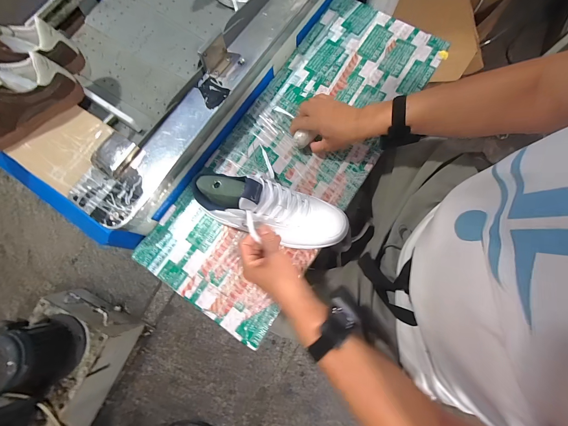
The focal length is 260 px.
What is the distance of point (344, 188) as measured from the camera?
0.553 metres

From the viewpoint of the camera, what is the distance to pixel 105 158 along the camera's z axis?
48.6 cm

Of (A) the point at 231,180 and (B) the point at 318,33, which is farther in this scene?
(B) the point at 318,33

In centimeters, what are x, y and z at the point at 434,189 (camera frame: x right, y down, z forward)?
(27.7, -4.4, 47.1)

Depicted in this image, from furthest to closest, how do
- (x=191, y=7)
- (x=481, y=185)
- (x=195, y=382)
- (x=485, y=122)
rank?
1. (x=195, y=382)
2. (x=191, y=7)
3. (x=485, y=122)
4. (x=481, y=185)

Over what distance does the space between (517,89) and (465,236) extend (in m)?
0.205

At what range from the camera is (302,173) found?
1.854 ft

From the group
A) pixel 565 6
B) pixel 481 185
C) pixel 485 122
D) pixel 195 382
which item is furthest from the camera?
pixel 565 6

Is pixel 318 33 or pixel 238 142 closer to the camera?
pixel 238 142

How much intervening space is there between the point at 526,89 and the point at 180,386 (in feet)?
4.563

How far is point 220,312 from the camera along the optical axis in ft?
1.639

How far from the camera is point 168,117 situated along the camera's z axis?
20.56 inches

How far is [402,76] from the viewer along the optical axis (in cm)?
61.2

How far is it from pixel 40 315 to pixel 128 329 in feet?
0.950

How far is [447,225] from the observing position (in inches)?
14.50

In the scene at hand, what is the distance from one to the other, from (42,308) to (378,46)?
1382 millimetres

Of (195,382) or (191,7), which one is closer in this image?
(191,7)

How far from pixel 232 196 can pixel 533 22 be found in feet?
6.885

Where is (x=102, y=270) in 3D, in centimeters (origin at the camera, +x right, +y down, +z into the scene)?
(-85.5, 27.2, 120.6)

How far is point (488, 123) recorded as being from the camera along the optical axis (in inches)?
14.75

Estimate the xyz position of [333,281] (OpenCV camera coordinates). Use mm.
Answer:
(109, 150, 558)

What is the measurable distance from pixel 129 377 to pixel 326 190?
46.85 inches

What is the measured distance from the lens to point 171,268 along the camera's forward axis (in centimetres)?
52.3
